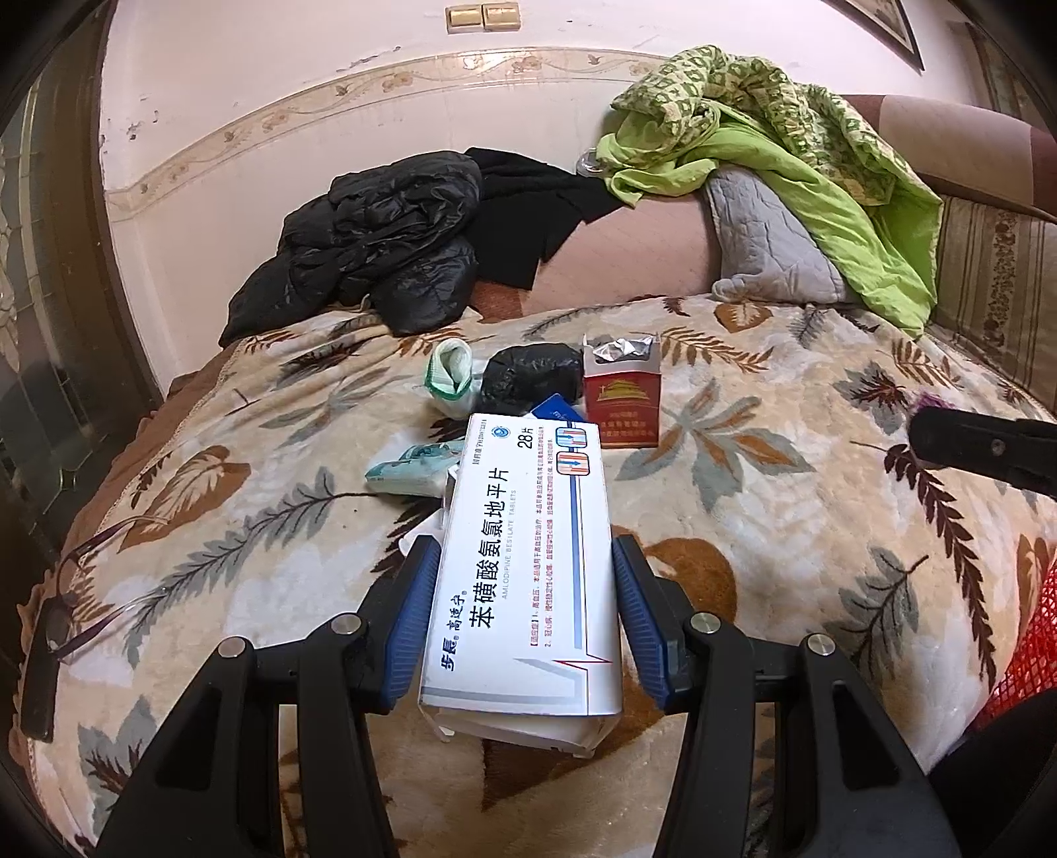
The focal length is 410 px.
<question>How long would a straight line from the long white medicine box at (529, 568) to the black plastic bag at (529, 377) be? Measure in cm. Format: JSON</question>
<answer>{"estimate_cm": 21.1}</answer>
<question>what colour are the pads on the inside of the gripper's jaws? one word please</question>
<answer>blue</answer>
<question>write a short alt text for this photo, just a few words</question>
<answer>gripper jaws around a box on a leaf-patterned blanket</answer>
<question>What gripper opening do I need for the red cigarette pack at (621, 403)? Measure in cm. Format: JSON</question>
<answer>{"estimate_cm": 5.5}</answer>
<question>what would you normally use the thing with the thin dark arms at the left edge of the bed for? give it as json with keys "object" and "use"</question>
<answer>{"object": "glasses", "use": "worn over the eyes, usually to help you see"}</answer>
